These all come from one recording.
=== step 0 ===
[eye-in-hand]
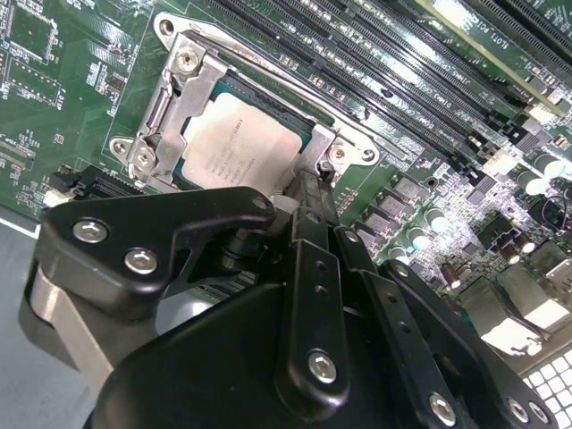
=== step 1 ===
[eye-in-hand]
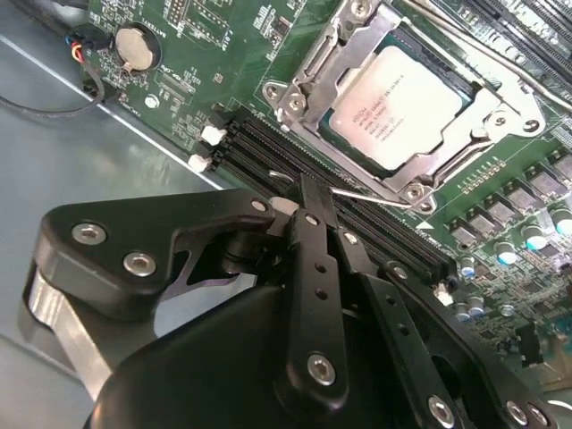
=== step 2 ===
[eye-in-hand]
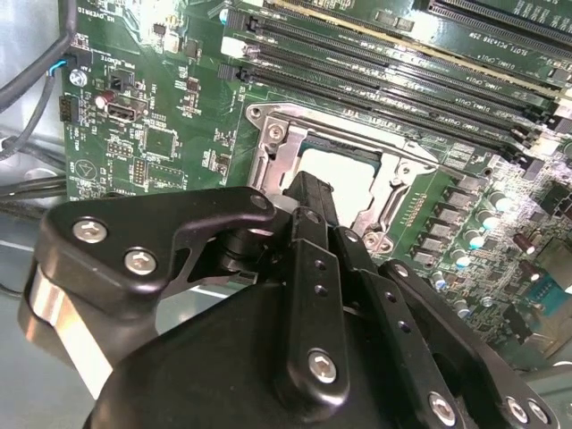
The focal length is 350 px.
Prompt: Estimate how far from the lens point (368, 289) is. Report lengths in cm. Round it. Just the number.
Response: 9

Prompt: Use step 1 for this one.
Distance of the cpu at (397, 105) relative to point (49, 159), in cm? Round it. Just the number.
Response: 16

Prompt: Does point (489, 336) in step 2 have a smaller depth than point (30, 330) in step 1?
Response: No

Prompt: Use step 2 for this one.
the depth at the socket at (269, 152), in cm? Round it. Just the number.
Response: 19

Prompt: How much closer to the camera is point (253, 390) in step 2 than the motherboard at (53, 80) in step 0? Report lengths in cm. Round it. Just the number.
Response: 9

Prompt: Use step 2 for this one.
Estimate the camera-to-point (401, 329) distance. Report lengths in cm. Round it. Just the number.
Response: 8

